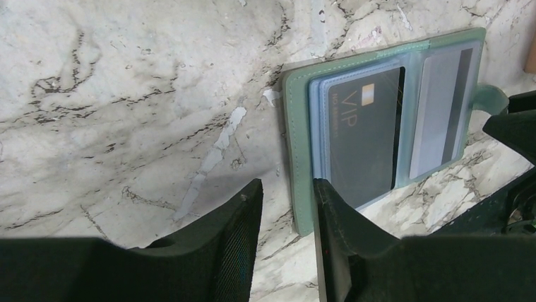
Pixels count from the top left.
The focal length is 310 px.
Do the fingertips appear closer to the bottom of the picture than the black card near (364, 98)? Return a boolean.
True
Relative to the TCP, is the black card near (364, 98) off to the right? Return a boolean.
True
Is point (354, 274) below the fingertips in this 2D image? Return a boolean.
True
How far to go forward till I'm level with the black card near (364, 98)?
Approximately 4.5 centimetres
